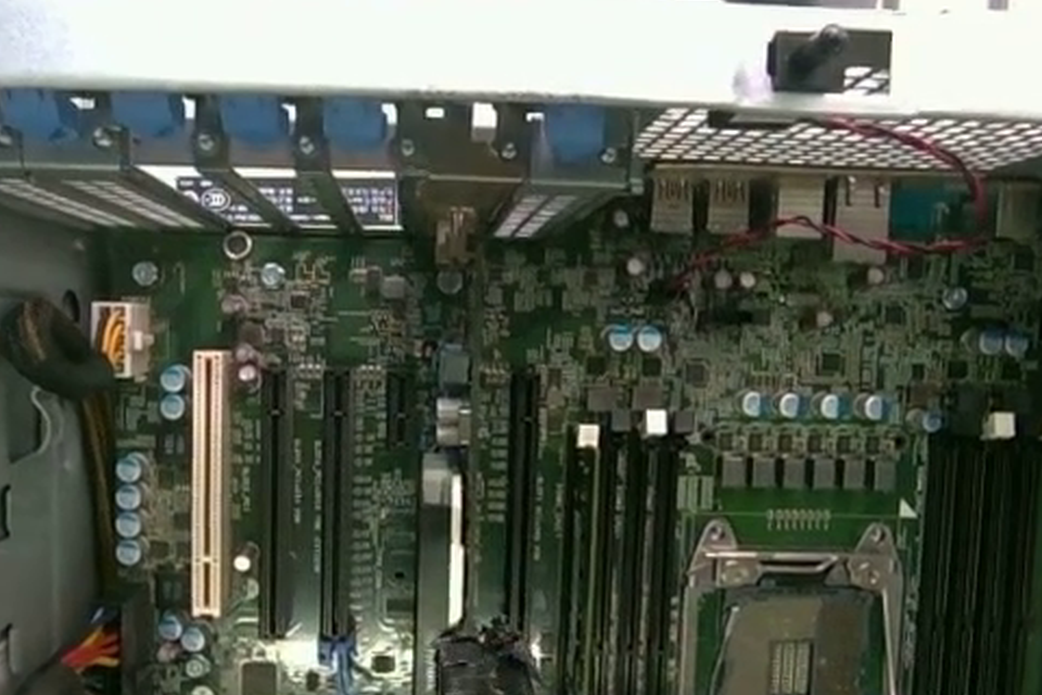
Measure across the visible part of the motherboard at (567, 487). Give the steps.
Real size ≈ 27.3 cm
Edge pixels: (117, 472), (928, 499)
Apparent size = sqrt((928 - 117)^2 + (499 - 472)^2) = 811 px
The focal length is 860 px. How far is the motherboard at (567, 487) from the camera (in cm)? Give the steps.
Distance = focal length * real size / apparent size = 860 * 27.3 / 811 = 28.9 cm
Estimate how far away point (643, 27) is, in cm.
13.1
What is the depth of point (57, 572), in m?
0.258
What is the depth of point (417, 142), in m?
0.172
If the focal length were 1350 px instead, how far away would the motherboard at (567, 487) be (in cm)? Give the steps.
Distance = focal length * real size / apparent size = 1350 * 27.3 / 811 = 45.4 cm
